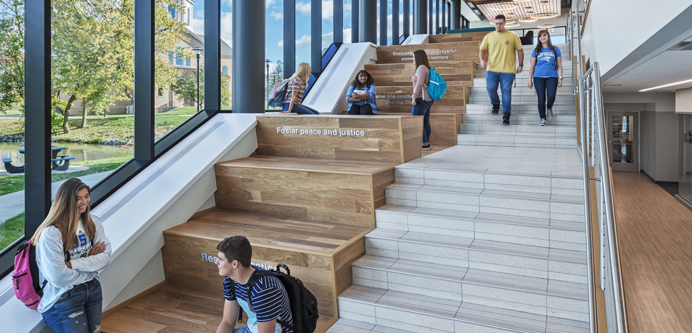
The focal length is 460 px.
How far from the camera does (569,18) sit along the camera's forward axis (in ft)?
27.7

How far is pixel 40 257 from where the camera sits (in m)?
2.65

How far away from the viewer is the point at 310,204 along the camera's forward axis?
424cm

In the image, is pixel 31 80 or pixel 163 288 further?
pixel 163 288

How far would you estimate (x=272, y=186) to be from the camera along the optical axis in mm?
4414

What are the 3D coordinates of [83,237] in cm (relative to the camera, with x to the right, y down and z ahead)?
(-161, 44, 285)

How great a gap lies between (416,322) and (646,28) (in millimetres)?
2508

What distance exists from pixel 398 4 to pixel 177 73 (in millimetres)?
7681

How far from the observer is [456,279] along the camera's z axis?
10.5 ft

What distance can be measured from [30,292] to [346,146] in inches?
120

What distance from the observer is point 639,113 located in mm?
16625

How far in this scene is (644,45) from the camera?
3406mm

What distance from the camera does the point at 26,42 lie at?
3.29 m

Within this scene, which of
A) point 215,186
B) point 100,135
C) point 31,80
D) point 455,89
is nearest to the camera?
point 31,80

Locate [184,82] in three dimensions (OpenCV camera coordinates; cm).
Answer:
(-216, -113, 623)

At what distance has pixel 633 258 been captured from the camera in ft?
31.4

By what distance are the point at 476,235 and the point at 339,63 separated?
506 centimetres

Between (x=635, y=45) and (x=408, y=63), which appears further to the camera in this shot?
(x=408, y=63)

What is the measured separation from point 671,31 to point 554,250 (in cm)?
159

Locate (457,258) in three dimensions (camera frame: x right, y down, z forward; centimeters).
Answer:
(83, 68, 343)

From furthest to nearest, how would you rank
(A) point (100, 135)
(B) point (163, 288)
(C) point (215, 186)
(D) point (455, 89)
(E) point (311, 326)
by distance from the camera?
(D) point (455, 89)
(A) point (100, 135)
(C) point (215, 186)
(B) point (163, 288)
(E) point (311, 326)

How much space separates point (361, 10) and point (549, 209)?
6950mm

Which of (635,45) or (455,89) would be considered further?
(455,89)
